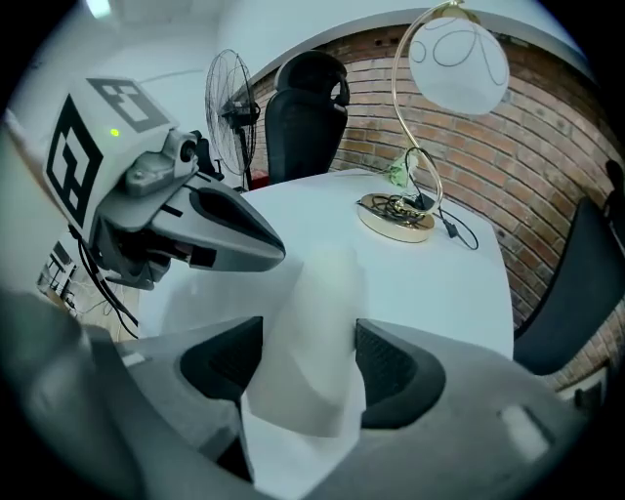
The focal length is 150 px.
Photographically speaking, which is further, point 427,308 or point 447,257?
point 447,257

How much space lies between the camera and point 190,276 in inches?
6.49

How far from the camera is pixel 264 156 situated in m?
1.400

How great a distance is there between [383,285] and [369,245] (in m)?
0.074

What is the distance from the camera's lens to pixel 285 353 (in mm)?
110

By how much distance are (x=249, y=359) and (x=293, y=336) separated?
56 mm

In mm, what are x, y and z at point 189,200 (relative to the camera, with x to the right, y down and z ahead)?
(-87, -33, 87)

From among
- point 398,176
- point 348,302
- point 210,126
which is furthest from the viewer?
point 210,126

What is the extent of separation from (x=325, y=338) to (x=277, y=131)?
0.444m

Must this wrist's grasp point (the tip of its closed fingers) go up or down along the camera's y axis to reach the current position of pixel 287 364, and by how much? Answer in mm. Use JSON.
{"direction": "down", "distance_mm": 43}

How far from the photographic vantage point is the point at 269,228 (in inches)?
5.57

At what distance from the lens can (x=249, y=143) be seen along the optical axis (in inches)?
34.55

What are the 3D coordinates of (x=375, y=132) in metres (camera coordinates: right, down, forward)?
(0.296, -0.532, 0.561)

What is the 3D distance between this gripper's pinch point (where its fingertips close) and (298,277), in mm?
69

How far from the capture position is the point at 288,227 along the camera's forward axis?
25.4 cm

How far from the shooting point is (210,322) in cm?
12.4

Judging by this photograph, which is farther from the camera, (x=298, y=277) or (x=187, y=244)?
(x=298, y=277)

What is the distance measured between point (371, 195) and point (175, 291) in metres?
0.383

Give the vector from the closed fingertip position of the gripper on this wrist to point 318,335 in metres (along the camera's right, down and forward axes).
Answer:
(0.013, 0.027, 0.016)

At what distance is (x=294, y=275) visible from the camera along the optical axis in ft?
0.575

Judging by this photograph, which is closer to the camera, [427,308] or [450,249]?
[427,308]

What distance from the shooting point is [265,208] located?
30.9 cm

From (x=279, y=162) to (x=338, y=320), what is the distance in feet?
1.447

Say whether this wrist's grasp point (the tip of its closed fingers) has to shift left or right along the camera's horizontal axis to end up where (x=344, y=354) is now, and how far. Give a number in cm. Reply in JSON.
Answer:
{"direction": "right", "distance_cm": 3.5}

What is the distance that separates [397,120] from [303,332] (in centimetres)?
79.3

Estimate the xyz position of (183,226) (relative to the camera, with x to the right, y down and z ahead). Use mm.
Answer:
(-78, -13, 73)

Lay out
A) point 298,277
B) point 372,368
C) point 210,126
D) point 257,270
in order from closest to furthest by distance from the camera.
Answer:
1. point 372,368
2. point 257,270
3. point 298,277
4. point 210,126
